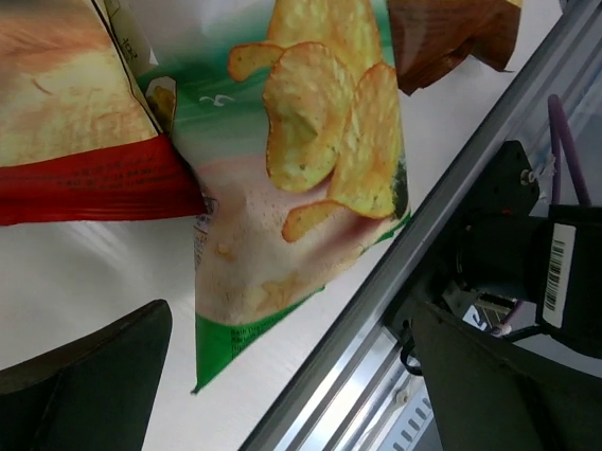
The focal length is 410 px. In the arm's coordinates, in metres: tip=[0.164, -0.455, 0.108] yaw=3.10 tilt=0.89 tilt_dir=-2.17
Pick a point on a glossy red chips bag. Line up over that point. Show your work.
Glossy red chips bag: pixel (52, 118)
Where the gripper would land: (276, 304)
Gap right in the picture ≈ -0.070 m
Gap up in the picture ≈ 0.065 m
Picture right, in the arm's axes = (cos(yaw), sin(yaw)) = (cos(3.10), sin(3.10)) = (-0.999, 0.042)
Picture up, in the arm's axes = (-sin(yaw), cos(yaw)) = (-0.042, -0.999)
Move = gap right · picture right + gap up · picture up = -0.070 · (-0.999, 0.042) + 0.065 · (-0.042, -0.999) = (0.067, -0.068) m
Target = tip + move = (0.164, -0.455) + (0.067, -0.068) = (0.231, -0.523) m
Distance to move = √(0.067² + (-0.068)²) = 0.095 m
Lined up before moving (within 0.02 m)? 0.095 ≥ 0.02, so no
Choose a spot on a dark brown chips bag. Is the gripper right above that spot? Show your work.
Dark brown chips bag: pixel (446, 36)
Where the gripper would land: (276, 304)
Gap right in the picture ≈ 0.109 m
Gap up in the picture ≈ 0.125 m
Picture right, in the arm's axes = (cos(yaw), sin(yaw)) = (cos(3.10), sin(3.10)) = (-0.999, 0.042)
Picture up, in the arm's axes = (-sin(yaw), cos(yaw)) = (-0.042, -0.999)
Move = gap right · picture right + gap up · picture up = 0.109 · (-0.999, 0.042) + 0.125 · (-0.042, -0.999) = (-0.114, -0.120) m
Target = tip + move = (0.164, -0.455) + (-0.114, -0.120) = (0.050, -0.575) m
Distance to move = √((-0.114)² + (-0.120)²) = 0.166 m
Lined up (within 0.02 m)? 0.166 ≥ 0.02, so no
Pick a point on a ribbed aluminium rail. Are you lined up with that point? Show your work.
Ribbed aluminium rail: pixel (370, 370)
Where the gripper would land: (276, 304)
Gap right in the picture ≈ 0.128 m
Gap up in the picture ≈ -0.085 m
Picture right, in the arm's axes = (cos(yaw), sin(yaw)) = (cos(3.10), sin(3.10)) = (-0.999, 0.042)
Picture up, in the arm's axes = (-sin(yaw), cos(yaw)) = (-0.042, -0.999)
Move = gap right · picture right + gap up · picture up = 0.128 · (-0.999, 0.042) + (-0.085) · (-0.042, -0.999) = (-0.124, 0.090) m
Target = tip + move = (0.164, -0.455) + (-0.124, 0.090) = (0.040, -0.365) m
Distance to move = √((-0.124)² + 0.090²) = 0.153 m
Lined up (within 0.02 m)? 0.153 ≥ 0.02, so no
